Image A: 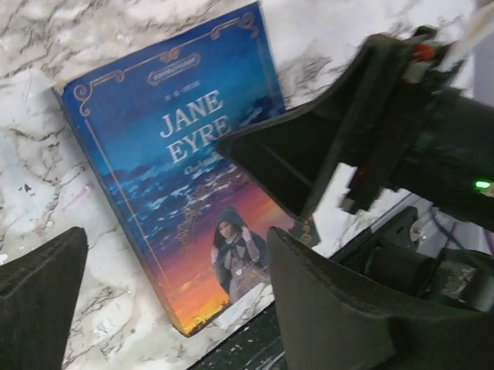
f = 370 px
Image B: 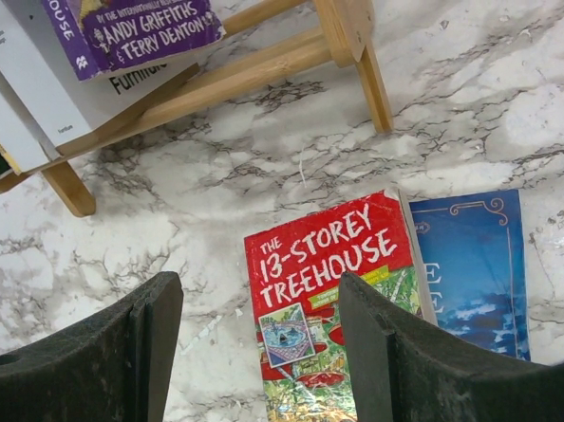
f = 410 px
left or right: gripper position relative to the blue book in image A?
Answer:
right
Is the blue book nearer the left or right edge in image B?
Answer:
right
